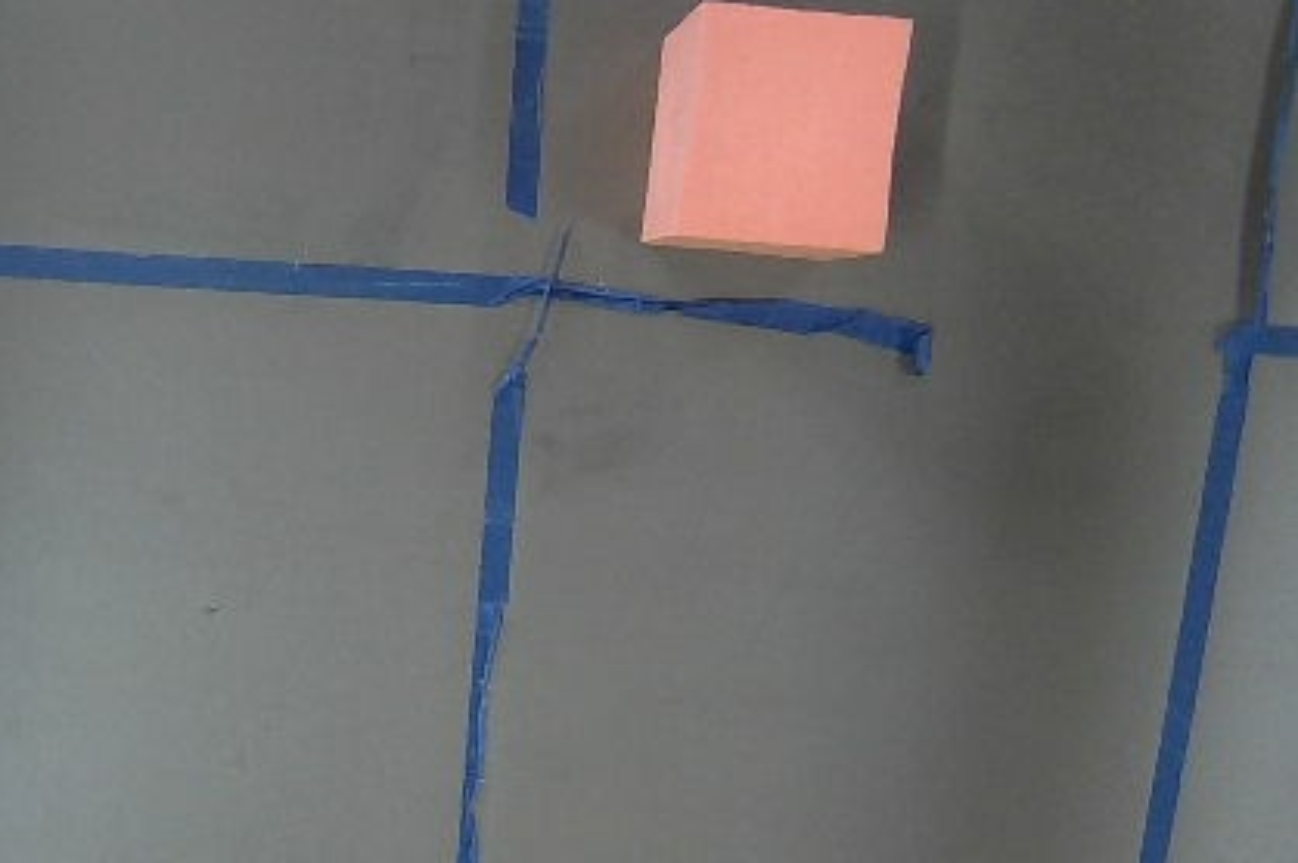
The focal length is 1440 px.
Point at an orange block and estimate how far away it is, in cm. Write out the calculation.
Pixel: (777, 100)
Edges: (763, 253), (790, 9)
Size in the image = sqrt((790 - 763)^2 + (253 - 9)^2) = 245 px
Physical size ≈ 6.4 cm
Depth = focal length * physical size / size in the image = 1440 * 6.4 / 245 = 37.6 cm
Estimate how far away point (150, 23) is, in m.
0.43
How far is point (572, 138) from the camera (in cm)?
44.6
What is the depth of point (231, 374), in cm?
45.7
